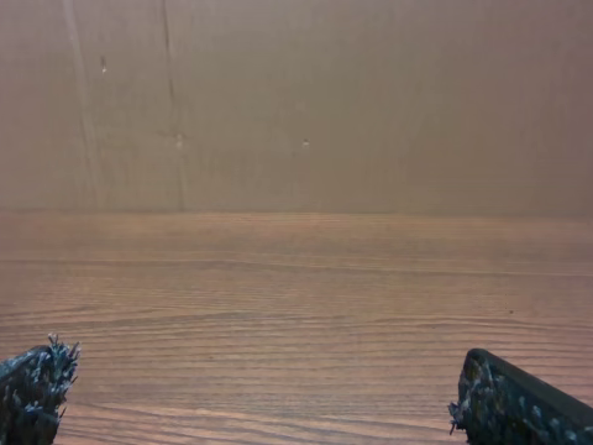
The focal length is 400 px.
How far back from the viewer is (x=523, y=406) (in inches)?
2.99

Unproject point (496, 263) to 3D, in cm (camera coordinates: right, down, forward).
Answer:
(23.9, 5.0, 50.0)

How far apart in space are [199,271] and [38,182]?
362 mm

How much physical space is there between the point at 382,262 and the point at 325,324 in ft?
0.460

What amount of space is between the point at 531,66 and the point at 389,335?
0.418m

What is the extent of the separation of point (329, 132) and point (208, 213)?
225 mm

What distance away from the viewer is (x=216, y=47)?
0.543m

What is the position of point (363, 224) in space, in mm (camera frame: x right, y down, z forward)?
(97, 3, 599)

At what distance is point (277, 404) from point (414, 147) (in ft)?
1.390

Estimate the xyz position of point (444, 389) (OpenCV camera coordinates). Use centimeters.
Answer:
(11.5, 13.2, 32.4)

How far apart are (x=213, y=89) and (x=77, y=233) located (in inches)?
11.42

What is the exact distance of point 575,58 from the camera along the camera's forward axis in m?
0.544

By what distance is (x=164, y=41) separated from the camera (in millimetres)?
539

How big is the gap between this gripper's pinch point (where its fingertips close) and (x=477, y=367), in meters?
0.047

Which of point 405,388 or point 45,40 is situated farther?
point 45,40

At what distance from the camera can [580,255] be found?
52.1cm

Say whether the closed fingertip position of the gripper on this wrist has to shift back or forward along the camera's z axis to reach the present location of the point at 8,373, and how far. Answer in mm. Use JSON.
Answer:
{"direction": "back", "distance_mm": 24}

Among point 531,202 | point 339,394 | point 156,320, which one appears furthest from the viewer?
point 531,202

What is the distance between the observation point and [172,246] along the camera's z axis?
531mm

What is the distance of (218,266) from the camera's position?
486mm

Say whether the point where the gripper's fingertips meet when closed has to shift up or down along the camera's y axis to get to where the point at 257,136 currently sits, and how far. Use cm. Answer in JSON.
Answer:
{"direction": "up", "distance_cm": 16.1}

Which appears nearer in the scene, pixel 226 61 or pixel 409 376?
pixel 409 376

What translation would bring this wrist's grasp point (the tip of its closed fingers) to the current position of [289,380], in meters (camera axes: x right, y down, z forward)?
(0.001, 0.094, 0.234)

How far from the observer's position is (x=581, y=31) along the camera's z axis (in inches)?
20.88

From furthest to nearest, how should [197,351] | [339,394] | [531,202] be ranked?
1. [531,202]
2. [197,351]
3. [339,394]

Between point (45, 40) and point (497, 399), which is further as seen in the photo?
point (45, 40)

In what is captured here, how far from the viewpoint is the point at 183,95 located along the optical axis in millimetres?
569
